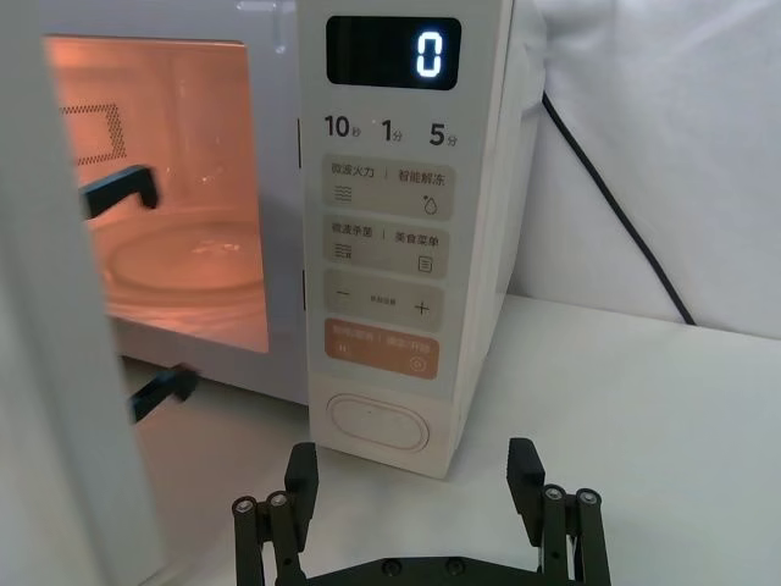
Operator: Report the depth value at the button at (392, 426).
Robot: 255 millimeters.
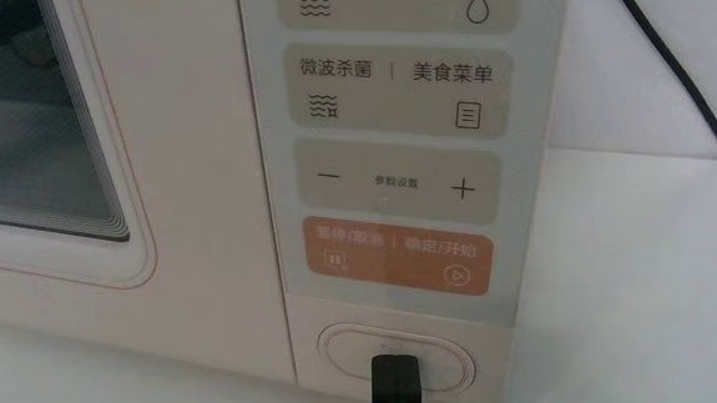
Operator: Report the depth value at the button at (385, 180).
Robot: 141 millimeters.
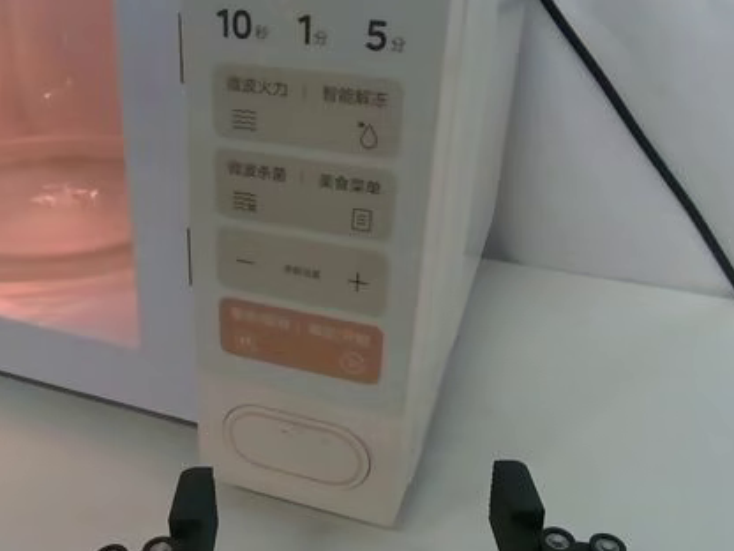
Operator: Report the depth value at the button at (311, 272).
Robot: 227 millimeters.
